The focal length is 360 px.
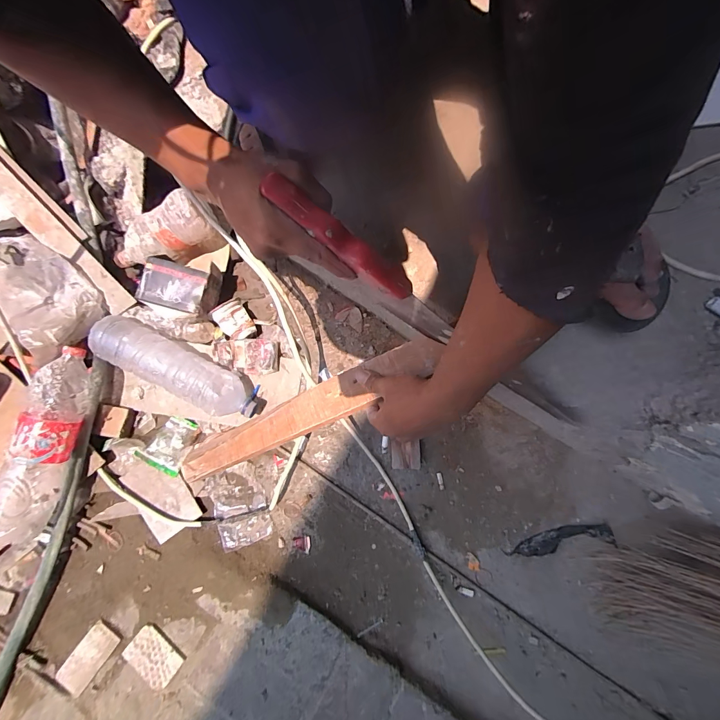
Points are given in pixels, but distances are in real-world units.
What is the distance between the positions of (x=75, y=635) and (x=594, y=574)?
36.70 inches

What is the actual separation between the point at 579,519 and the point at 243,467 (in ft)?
2.110

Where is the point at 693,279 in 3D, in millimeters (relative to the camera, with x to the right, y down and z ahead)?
(461, -112, 497)

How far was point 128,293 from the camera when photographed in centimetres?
70.6

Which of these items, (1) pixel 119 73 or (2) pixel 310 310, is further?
(2) pixel 310 310

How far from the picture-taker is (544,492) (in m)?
0.680

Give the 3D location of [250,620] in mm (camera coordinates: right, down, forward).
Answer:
(-193, 457, 631)

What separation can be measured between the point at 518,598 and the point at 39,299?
101.6 centimetres

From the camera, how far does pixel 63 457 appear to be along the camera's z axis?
2.020 feet

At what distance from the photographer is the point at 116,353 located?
0.644 meters

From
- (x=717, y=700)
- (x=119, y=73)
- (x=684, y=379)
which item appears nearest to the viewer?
(x=119, y=73)

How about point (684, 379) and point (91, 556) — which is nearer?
point (684, 379)

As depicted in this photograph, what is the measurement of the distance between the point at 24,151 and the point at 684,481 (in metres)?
1.249

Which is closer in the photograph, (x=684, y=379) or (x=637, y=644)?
(x=684, y=379)

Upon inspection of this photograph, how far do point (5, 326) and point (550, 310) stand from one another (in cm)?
81.2

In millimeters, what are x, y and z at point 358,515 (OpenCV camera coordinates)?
(-3, 297, 686)

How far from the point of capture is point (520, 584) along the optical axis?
2.134ft

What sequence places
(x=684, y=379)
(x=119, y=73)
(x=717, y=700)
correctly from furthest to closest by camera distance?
(x=717, y=700) → (x=684, y=379) → (x=119, y=73)

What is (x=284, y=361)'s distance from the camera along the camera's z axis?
0.734m

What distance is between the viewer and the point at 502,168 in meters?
0.212

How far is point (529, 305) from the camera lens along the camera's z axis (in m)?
0.234

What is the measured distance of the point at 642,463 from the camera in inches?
23.08

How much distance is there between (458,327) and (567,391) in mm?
260
